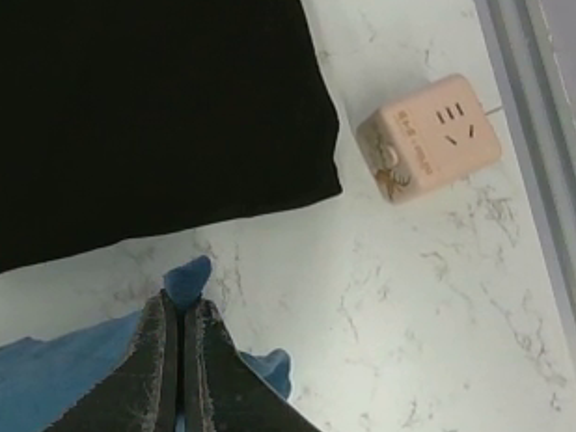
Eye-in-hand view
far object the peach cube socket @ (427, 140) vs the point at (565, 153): The point at (565, 153).
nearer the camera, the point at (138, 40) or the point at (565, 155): The point at (138, 40).
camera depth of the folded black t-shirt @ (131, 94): 42 cm.
